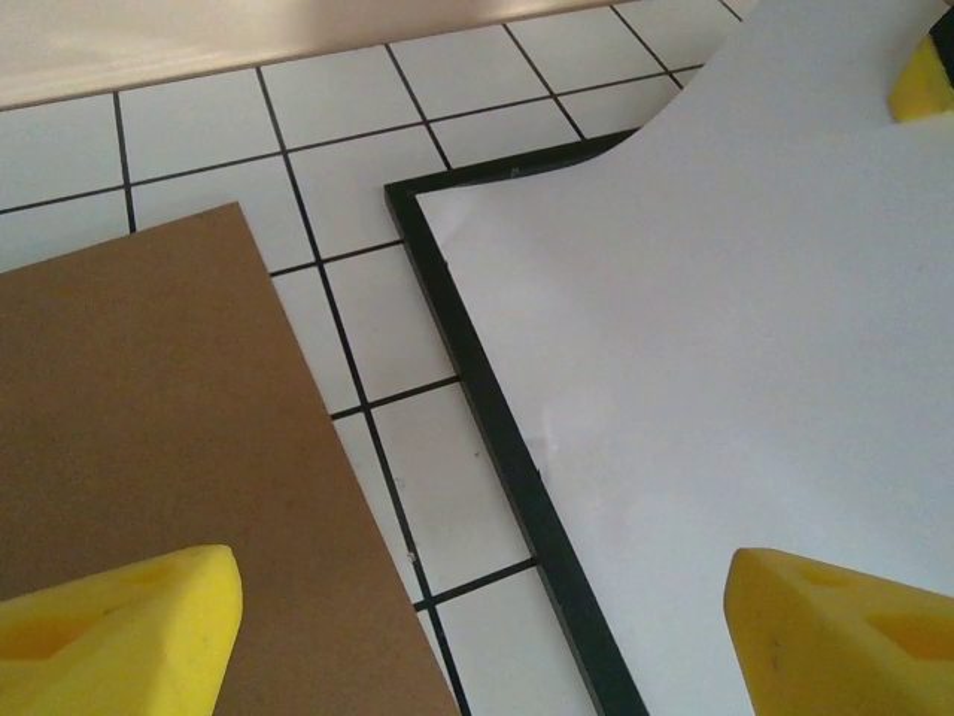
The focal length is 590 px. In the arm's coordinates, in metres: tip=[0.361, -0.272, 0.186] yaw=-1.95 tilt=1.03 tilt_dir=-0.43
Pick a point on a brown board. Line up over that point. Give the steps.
Brown board: pixel (167, 425)
Where the gripper would land: (447, 671)
Error right in the picture ≈ -0.140 m
Error up in the picture ≈ 0.107 m
Picture right, in the arm's axes = (cos(yaw), sin(yaw)) = (cos(-1.95), sin(-1.95)) = (-0.370, -0.929)
Picture up, in the arm's axes = (-sin(yaw), cos(yaw)) = (0.929, -0.370)
Move = error right * picture right + error up * picture up = -0.140 * (-0.370, -0.929) + 0.107 * (0.929, -0.370) = (0.151, 0.090) m
Target = tip + move = (0.361, -0.272) + (0.151, 0.090) = (0.512, -0.182) m
Length of the move = sqrt(0.151^2 + 0.090^2) = 0.176 m
Lined up before the move (within 0.02 m)? 0.176 >= 0.02, so no
